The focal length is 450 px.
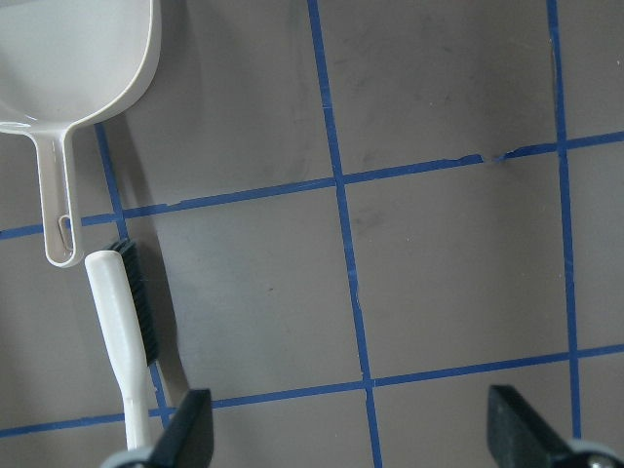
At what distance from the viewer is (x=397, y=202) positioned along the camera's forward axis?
1.602ft

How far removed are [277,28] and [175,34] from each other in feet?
0.342

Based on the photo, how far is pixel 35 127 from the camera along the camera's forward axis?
0.439 metres

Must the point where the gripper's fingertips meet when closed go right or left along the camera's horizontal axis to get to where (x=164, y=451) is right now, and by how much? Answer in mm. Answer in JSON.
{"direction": "left", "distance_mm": 48}

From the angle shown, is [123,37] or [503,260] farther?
[503,260]

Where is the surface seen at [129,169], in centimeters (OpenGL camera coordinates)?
(-20.4, 6.7, -48.8)

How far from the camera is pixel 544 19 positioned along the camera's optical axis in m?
0.452

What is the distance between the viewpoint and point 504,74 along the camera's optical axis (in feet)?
1.517

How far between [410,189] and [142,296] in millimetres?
321

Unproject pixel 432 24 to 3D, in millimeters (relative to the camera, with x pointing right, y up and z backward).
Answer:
(116, 208, -455)

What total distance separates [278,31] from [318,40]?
1.64 inches

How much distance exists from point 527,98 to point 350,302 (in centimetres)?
28.7

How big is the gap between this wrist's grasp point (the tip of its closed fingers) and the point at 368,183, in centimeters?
34.7

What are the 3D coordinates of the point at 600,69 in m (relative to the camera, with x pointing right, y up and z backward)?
(0.290, 0.166, -0.460)

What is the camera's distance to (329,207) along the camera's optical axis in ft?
1.610

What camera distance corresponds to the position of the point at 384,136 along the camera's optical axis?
0.476 m

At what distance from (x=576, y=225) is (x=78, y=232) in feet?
1.672

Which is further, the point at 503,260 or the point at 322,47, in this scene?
the point at 503,260

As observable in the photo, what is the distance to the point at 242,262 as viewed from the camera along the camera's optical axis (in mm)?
504

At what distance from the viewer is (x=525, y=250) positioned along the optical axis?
49.5 cm

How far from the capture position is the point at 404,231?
0.494 metres

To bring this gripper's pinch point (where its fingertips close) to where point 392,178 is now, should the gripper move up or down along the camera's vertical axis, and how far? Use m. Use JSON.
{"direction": "up", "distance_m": 0.116}

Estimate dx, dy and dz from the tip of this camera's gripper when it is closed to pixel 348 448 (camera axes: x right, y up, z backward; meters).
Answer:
(0.026, -0.203, -0.383)

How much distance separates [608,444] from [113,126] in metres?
0.677
